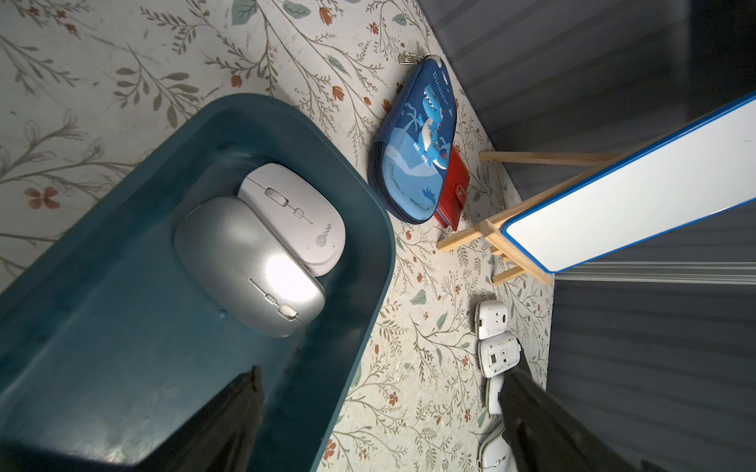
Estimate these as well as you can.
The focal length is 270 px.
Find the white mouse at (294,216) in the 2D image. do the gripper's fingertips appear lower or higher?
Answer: Lower
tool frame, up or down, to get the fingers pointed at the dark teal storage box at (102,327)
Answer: Down
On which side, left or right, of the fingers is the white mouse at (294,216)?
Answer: Left
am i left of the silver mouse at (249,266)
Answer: No
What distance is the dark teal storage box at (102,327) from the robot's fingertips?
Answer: Roughly 16.4 cm
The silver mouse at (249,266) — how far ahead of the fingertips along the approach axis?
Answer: Roughly 8.1 cm
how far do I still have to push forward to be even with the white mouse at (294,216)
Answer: Roughly 12.6 cm
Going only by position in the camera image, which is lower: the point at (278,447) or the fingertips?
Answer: The point at (278,447)
